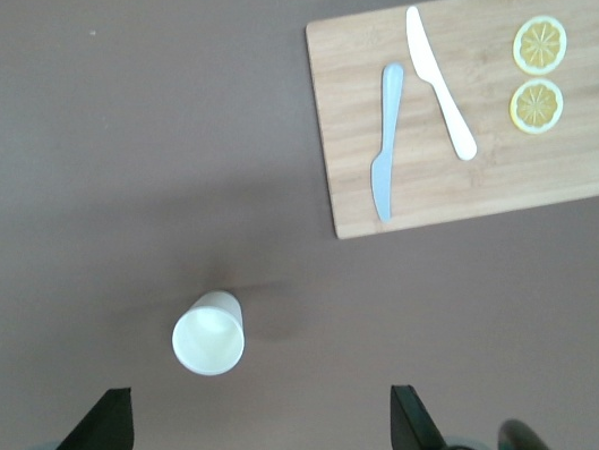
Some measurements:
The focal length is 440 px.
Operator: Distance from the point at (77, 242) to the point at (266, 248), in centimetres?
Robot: around 22.4 centimetres
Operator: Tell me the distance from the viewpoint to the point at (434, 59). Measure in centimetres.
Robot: around 48.1 centimetres
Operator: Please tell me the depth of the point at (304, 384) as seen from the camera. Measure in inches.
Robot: around 22.0 inches
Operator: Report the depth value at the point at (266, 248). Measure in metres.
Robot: around 0.524 metres
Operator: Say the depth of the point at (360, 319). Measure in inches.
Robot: around 21.5 inches
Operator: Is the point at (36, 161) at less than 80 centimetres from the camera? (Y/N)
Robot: Y
